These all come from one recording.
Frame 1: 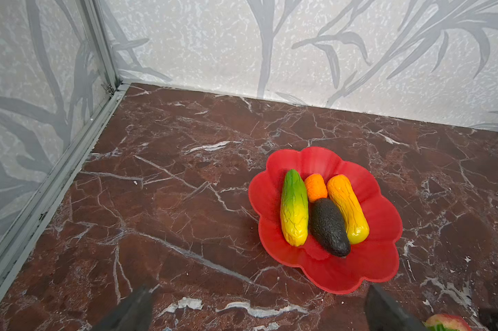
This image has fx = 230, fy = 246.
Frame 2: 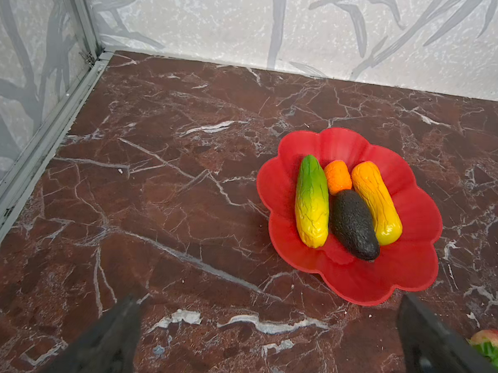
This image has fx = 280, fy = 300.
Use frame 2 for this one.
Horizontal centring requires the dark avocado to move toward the left.
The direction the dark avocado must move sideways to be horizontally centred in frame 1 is left.
